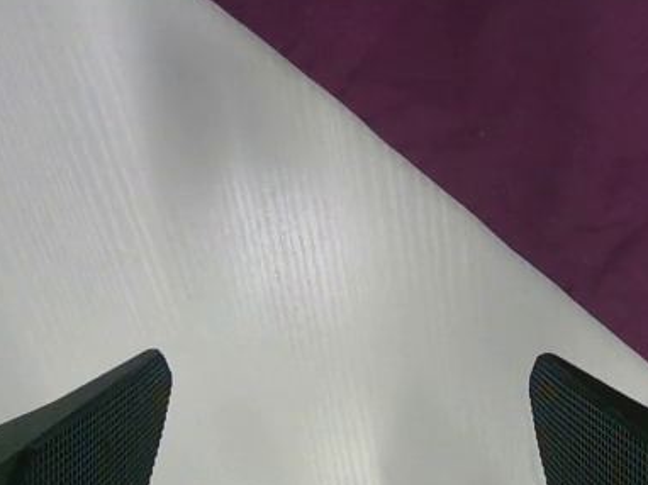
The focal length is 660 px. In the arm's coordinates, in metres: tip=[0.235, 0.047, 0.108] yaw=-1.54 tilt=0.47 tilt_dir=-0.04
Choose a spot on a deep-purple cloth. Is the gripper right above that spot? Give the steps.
Deep-purple cloth: pixel (592, 48)
Going straight down, the gripper lands at: (341, 232)
Offset right in the picture ≈ 0.083 m
Offset up in the picture ≈ 0.064 m
Picture right, in the arm's axes = (cos(yaw), sin(yaw)) = (cos(-1.54), sin(-1.54)) = (0.031, -1.000)
Picture up, in the arm's axes = (-sin(yaw), cos(yaw)) = (1.000, 0.031)
Move = offset right × picture right + offset up × picture up = 0.083 × (0.031, -1.000) + 0.064 × (1.000, 0.031) = (0.067, -0.081) m
Goal = tip + move = (0.235, 0.047) + (0.067, -0.081) = (0.302, -0.034) m
Distance to move = √(0.067² + (-0.081)²) = 0.105 m
Lined up (within 0.02 m)? 0.105 ≥ 0.02, so no
